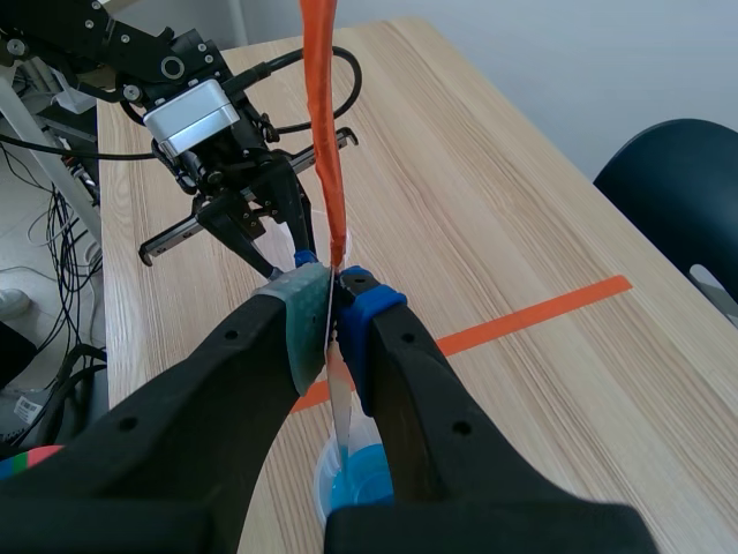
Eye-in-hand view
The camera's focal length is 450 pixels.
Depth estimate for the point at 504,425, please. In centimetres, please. Roughly 40.0cm
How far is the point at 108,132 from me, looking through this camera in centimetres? Roughly 65.5cm
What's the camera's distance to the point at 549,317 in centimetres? Roughly 46.5cm
